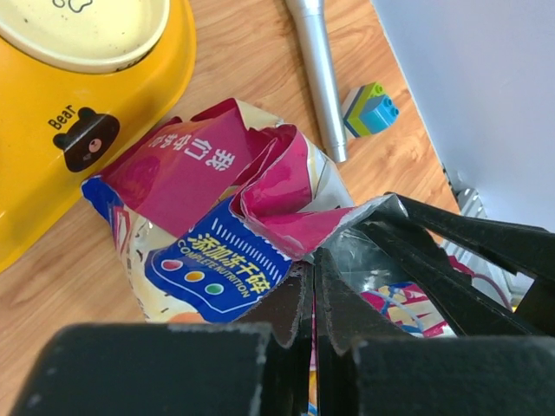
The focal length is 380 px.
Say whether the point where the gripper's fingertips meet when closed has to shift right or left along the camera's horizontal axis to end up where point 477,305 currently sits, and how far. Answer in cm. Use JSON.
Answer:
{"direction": "right", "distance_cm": 5.1}

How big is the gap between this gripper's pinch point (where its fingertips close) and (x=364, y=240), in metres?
0.023

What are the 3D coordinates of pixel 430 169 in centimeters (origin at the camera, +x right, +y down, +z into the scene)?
(26.0, -6.6, 61.4)

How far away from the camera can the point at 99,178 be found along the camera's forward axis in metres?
0.323

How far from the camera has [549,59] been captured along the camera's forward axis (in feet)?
1.570

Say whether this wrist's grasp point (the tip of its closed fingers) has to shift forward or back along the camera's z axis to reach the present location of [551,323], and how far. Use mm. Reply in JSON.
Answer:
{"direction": "back", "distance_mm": 21}

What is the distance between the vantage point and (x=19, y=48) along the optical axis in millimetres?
274

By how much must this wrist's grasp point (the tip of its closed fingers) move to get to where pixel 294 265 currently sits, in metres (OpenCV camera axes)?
(-0.009, 0.000, -0.025)

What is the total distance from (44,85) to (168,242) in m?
0.157

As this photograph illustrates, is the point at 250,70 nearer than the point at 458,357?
No

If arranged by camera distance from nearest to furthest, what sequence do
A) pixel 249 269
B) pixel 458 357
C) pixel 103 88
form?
1. pixel 458 357
2. pixel 249 269
3. pixel 103 88

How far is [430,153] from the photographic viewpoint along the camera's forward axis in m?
0.613

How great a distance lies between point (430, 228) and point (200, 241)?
4.65 inches

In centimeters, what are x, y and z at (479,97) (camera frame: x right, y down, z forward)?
(32.9, -18.1, 57.7)

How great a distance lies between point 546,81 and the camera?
1.632ft

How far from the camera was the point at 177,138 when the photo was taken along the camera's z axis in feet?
0.945

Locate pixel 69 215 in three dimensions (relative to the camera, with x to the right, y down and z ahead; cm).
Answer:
(-16.9, 0.6, 32.6)

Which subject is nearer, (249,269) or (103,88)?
(249,269)

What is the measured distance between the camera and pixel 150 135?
1.144ft

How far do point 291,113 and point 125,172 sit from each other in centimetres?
21.6

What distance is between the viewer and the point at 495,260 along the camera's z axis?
120mm

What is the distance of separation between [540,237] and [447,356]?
104 millimetres

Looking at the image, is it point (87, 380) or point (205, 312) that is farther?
point (205, 312)

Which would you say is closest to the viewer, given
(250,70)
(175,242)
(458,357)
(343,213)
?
(458,357)

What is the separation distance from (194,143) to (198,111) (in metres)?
0.128

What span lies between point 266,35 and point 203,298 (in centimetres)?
31.7

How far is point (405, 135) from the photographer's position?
0.574 metres
